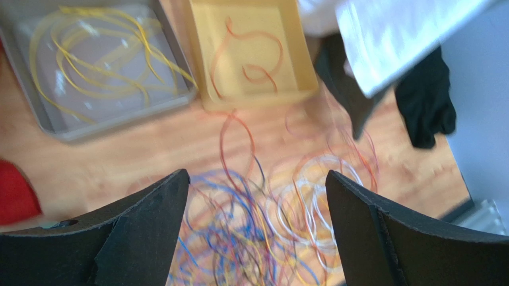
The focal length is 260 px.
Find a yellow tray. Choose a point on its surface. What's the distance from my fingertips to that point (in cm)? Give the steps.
Where the fingertips would meet: pixel (256, 178), depth: about 14.9 cm
Yellow tray: pixel (260, 17), depth: about 47.4 cm
Forward = object depth - fingertip depth = 47.4 - 14.9 = 32.5 cm
Right of the fingertips: about 0.5 cm
Down from the fingertips: about -25.6 cm
Total distance = sqrt(forward^2 + right^2 + down^2) = sqrt(32.5^2 + 0.5^2 + (-25.6)^2) = 41.4 cm
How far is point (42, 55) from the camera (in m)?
0.339
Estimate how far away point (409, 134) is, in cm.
55.6
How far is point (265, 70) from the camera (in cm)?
45.7
